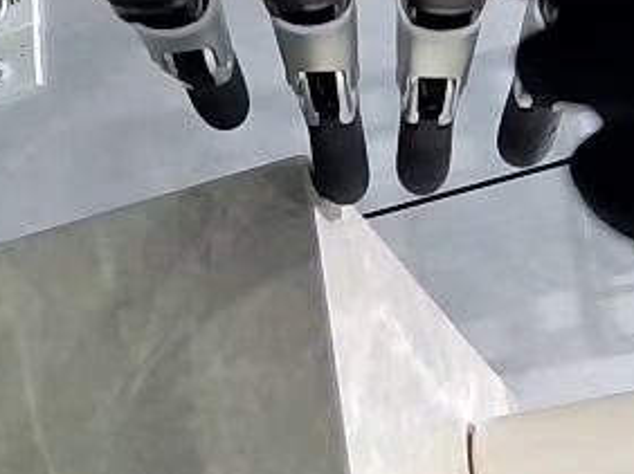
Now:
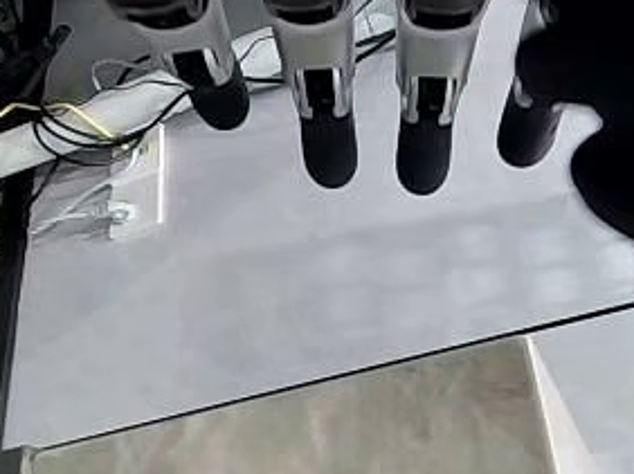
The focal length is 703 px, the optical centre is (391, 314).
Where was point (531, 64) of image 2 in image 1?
on the gripper
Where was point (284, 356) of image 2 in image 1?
hidden
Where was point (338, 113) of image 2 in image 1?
on the gripper
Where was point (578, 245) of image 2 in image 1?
[480, 108]
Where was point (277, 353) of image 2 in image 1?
hidden
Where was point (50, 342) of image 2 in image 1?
out of view
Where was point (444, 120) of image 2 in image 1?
on the gripper
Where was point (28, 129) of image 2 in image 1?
out of view
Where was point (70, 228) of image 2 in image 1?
out of view
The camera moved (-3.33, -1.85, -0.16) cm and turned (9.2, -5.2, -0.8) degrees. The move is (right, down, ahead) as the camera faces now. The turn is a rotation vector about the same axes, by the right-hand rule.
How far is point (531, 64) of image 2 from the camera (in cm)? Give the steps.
In image 1: it moves with the camera, so can't triangulate
Estimated depth ≈ 6.3 cm
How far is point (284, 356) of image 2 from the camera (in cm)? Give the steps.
In image 1: hidden, so can't triangulate
Estimated depth ≈ 72.1 cm
